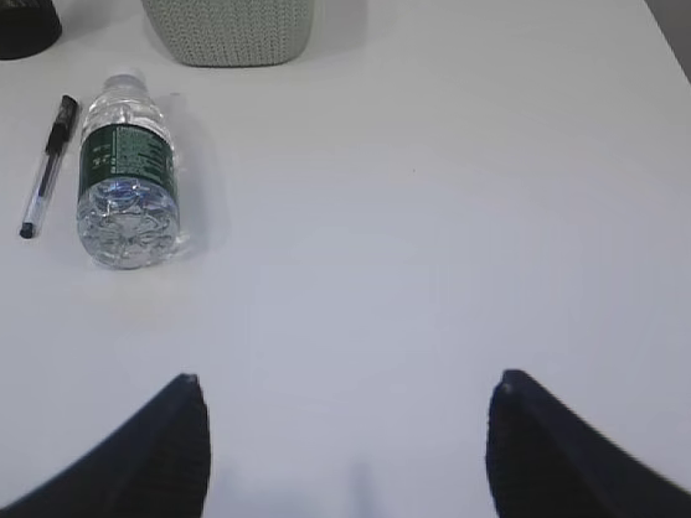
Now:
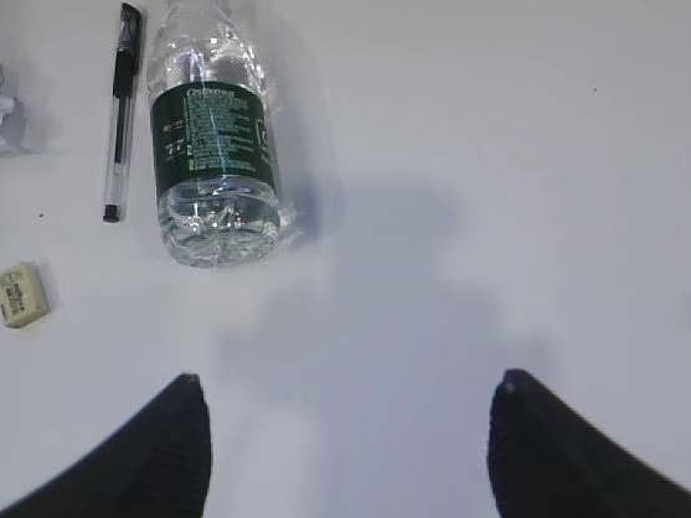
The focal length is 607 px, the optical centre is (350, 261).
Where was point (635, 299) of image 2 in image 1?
[440, 289]
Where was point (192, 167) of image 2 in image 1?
[114, 171]
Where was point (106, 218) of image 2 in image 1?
[21, 233]
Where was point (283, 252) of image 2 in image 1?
[178, 260]
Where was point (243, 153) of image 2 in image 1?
[155, 170]
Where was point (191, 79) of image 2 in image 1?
[121, 122]
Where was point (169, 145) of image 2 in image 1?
[96, 159]
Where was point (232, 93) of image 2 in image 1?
[151, 135]
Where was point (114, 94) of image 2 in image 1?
[46, 151]
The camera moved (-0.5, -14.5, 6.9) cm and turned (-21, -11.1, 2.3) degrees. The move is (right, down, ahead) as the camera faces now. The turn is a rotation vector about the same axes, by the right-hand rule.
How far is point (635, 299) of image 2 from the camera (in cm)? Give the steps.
In image 1: (440, 289)
Lens distortion: small
With the camera's turn undone = (440, 289) rotated by (21, 11.1, -2.3) degrees = (572, 48)
Parallax in y = 48 - 299 = -251 px
Pixels from centre = 48 - 261 = -213 px
Depth = (focal length * move down - pixels from centre * move ahead) / parallax = (607 * (-14.5) - (-213) * 6.9) / (-251) = (-8801.5 - (-1469.7)) / (-251) = -7331.8 / (-251) = 29.2 cm
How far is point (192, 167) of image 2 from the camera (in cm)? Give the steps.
In image 1: (114, 171)
Lens distortion: small
With the camera's turn undone = (114, 171) rotated by (21, 11.1, -2.3) degrees = (213, -60)
Parallax in y = -60 - 167 = -227 px
Pixels from centre = -60 - 261 = -321 px
Depth = (focal length * move down - pixels from centre * move ahead) / parallax = (607 * (-14.5) - (-321) * 6.9) / (-227) = (-8801.5 - (-2214.9)) / (-227) = -6586.6 / (-227) = 29.0 cm
